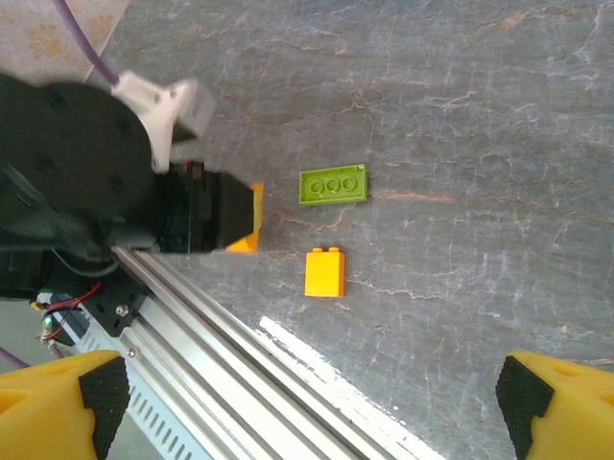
1. Let's figure out how wide the lime green lego located at (x=342, y=184) is. In cm, please. Format: JSON
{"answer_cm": 3.3}
2. The lime green lego located at (x=342, y=184) is how far from the camera (cm)? Format: JSON
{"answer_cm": 34.2}
